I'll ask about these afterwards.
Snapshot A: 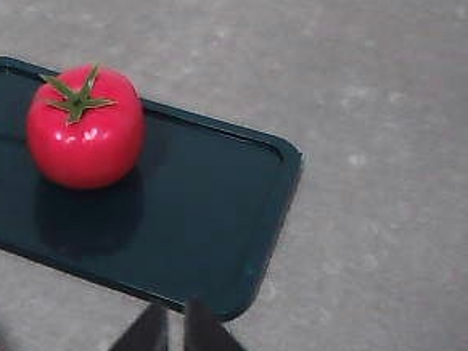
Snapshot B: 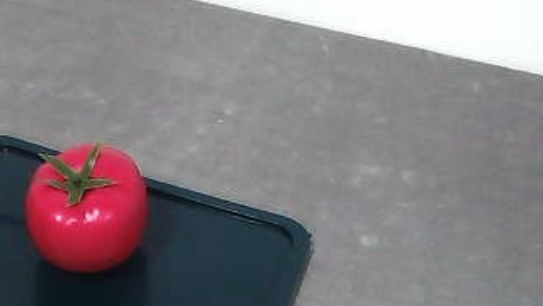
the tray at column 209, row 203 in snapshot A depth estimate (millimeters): 490
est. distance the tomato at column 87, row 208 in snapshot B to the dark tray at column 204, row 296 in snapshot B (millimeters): 96
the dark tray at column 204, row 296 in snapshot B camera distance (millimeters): 483
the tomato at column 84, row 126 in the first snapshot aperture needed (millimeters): 75
